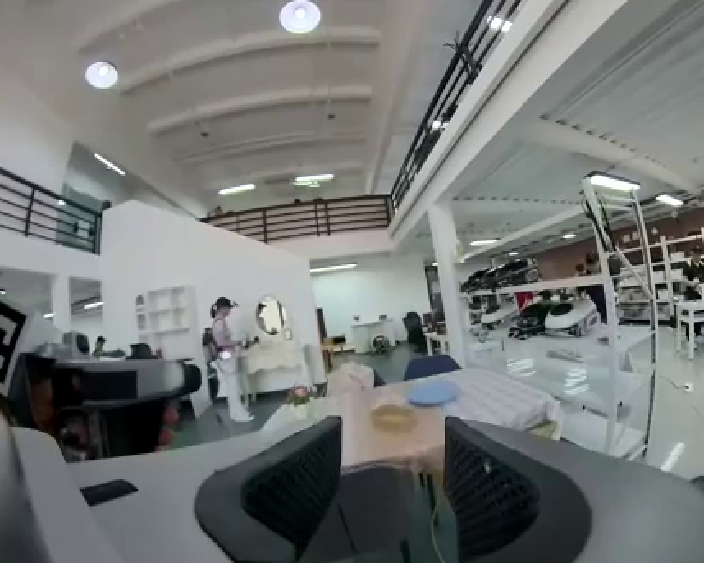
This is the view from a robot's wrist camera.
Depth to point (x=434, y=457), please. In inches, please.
24 in

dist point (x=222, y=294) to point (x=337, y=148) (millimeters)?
5873 mm

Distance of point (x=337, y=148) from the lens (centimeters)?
741 cm

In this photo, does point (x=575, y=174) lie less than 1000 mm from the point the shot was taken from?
no

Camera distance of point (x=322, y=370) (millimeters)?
3739 mm

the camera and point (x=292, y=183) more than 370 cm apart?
yes

